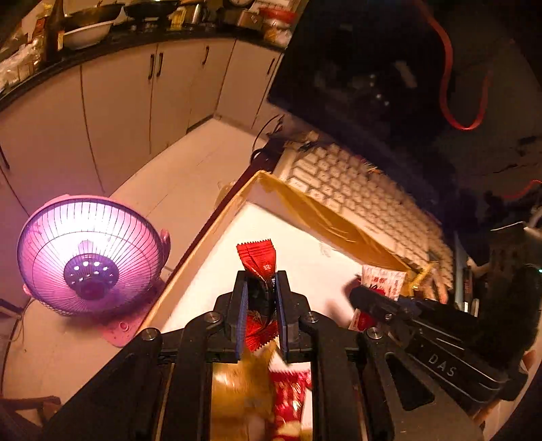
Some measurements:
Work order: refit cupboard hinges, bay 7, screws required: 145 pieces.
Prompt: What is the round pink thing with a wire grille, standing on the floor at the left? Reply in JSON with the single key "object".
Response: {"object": "fan heater"}

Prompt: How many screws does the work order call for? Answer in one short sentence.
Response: The work order calls for 145 screws.

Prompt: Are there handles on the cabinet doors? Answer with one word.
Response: Yes

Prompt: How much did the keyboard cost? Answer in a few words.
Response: Can't tell from the photo.

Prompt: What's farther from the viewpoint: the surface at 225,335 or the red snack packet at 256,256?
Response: the red snack packet at 256,256

